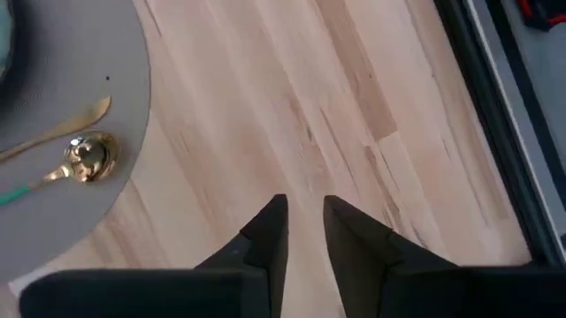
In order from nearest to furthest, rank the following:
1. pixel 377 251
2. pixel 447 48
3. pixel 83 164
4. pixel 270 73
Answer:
pixel 377 251, pixel 83 164, pixel 270 73, pixel 447 48

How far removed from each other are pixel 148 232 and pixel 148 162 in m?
0.07

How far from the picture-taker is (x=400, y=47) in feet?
1.01

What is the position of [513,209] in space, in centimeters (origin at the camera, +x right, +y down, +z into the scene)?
(27.6, 6.0, 33.9)

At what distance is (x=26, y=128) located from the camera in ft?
0.83

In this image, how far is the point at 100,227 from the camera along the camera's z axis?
266 mm

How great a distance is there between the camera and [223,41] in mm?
279

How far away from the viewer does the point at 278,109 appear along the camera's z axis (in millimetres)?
289

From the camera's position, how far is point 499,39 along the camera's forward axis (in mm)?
1250

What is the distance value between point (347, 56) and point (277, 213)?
0.838 feet

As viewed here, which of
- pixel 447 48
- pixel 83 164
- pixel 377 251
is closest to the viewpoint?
pixel 377 251

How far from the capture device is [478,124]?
1.074ft

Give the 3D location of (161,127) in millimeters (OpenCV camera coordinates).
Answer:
(-114, -30, 272)

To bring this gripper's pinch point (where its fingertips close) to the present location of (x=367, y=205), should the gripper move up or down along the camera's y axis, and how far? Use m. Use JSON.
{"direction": "down", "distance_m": 0.031}

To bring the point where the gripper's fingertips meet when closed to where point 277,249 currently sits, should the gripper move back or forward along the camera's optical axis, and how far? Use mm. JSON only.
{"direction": "back", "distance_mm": 44}

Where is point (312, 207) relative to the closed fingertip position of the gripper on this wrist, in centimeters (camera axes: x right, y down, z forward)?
(2.1, 3.1, 18.9)

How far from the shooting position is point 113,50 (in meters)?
0.26

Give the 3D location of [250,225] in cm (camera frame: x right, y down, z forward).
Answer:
(-0.8, 1.8, 7.8)

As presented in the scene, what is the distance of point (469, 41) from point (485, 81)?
4.7 cm

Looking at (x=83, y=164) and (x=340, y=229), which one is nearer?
(x=340, y=229)

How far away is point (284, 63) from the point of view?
289 millimetres

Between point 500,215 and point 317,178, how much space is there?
0.23 metres

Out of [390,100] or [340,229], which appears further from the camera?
[390,100]

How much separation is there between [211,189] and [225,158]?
0.109 feet

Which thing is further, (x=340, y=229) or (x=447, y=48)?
(x=447, y=48)

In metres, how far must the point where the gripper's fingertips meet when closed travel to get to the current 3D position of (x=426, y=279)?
0.07

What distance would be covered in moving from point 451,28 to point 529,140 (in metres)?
1.36
